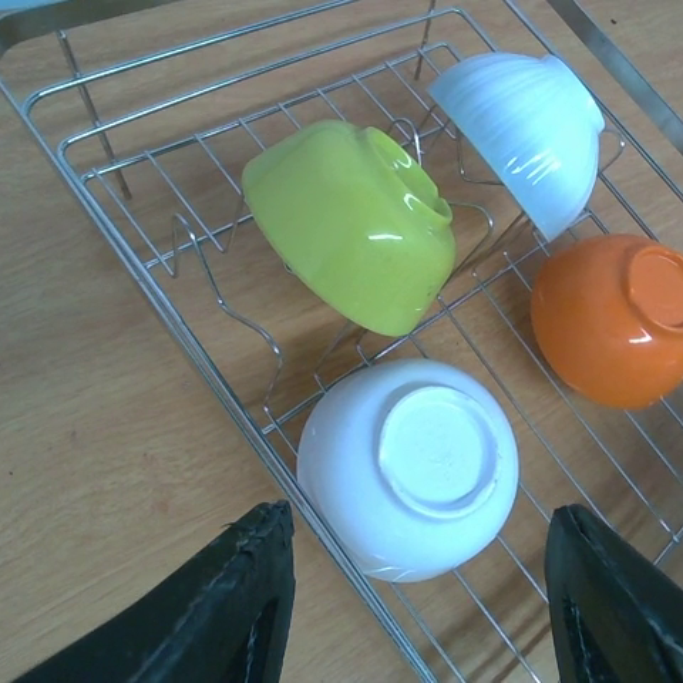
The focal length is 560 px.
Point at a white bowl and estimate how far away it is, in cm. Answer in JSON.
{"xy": [407, 451], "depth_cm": 24.1}
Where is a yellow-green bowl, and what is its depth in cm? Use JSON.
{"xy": [343, 205], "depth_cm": 23.1}
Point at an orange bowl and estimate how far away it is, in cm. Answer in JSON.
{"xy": [618, 299], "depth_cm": 31.3}
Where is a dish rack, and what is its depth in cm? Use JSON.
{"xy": [151, 134], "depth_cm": 34.9}
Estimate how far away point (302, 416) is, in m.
0.315
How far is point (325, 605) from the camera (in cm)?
28.4
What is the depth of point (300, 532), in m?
0.292
